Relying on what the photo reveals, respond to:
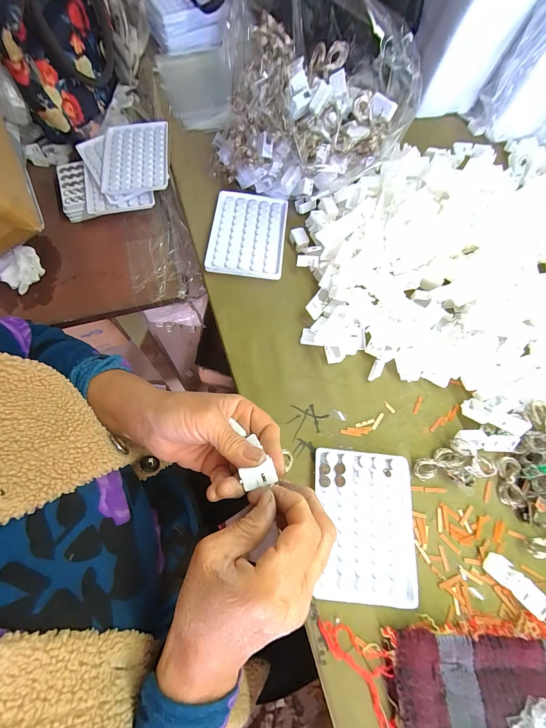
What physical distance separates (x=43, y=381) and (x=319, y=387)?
0.851ft

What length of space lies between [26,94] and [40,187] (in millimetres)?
109

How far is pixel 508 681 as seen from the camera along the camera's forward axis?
233mm

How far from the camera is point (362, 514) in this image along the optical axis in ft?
0.923

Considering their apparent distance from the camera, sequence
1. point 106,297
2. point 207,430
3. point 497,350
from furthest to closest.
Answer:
point 106,297 > point 497,350 > point 207,430

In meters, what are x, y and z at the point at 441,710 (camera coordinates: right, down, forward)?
(0.132, 0.275, 0.222)

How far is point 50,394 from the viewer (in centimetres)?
22.2

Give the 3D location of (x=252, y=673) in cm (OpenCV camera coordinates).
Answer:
(-2.7, 38.2, 33.1)

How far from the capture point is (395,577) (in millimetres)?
263

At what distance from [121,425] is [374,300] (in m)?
0.309

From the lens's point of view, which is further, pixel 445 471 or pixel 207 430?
pixel 445 471

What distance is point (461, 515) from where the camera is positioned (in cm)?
29.2

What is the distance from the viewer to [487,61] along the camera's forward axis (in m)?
0.468

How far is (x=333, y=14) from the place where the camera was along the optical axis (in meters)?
0.353

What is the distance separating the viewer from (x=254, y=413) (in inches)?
9.92

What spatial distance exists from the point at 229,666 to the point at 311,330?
0.288 meters

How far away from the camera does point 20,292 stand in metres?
0.369

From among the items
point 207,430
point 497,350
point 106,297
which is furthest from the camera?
point 106,297

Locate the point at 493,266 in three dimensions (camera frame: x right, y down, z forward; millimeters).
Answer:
(251, -109, 365)

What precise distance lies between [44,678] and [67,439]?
0.139 m

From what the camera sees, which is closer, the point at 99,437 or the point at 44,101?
the point at 99,437

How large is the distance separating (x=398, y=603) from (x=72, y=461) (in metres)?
0.302

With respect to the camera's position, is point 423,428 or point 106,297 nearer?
point 423,428
